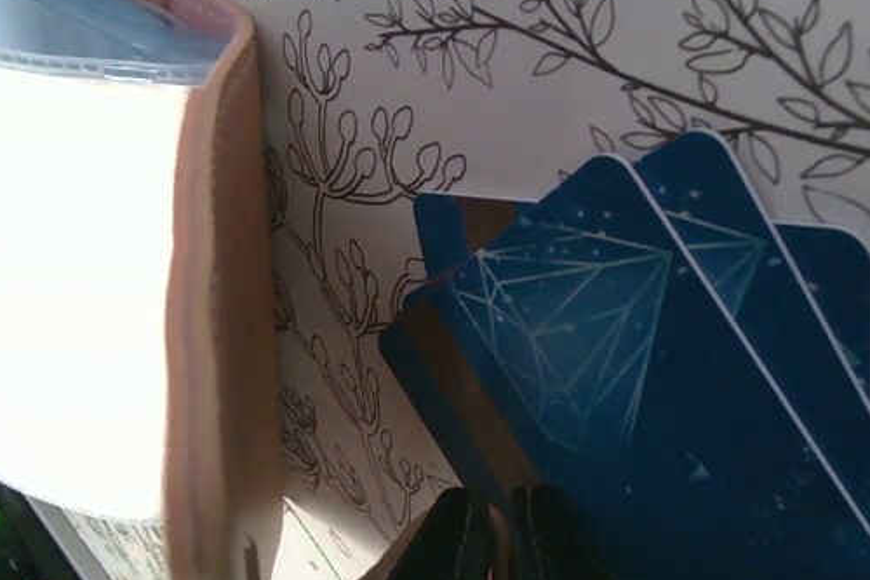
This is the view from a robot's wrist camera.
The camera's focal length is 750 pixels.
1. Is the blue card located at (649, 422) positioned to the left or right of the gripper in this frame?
right
